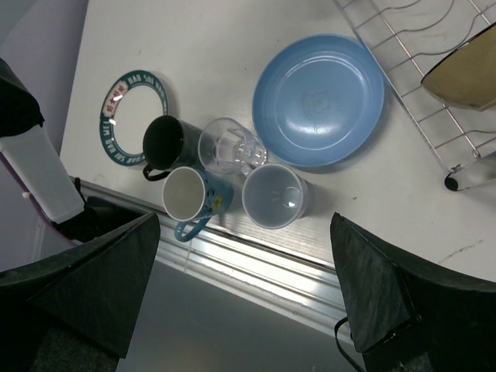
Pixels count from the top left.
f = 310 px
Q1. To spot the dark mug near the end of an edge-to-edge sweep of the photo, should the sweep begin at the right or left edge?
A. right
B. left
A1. A

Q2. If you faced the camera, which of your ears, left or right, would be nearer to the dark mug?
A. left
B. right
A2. B

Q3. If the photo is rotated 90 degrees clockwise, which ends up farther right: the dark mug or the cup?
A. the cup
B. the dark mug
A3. B

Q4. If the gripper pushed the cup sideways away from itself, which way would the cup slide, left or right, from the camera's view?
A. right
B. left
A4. B

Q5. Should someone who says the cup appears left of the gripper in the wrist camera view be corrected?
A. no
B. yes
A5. A

